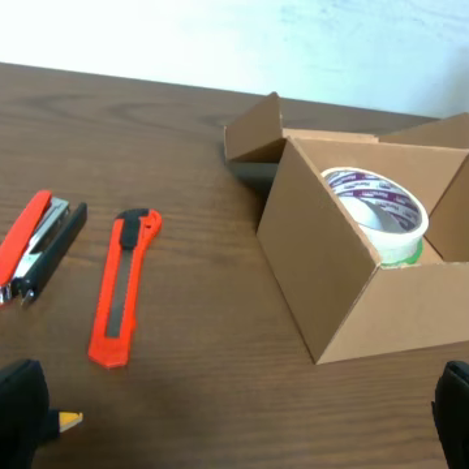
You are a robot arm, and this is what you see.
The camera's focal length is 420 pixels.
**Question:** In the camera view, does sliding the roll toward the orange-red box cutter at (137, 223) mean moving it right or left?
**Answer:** left

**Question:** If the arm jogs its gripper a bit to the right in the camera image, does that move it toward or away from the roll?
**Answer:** toward

